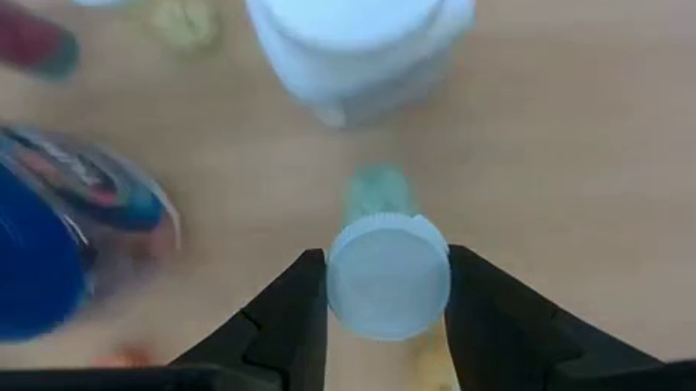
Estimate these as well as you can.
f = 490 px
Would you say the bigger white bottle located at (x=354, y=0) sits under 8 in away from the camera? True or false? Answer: True
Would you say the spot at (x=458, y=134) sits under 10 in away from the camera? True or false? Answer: True
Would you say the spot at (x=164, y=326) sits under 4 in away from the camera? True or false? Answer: False
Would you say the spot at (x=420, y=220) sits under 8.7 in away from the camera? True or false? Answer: True
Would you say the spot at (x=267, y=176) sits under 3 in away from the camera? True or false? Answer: False
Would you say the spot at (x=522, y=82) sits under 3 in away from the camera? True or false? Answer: False
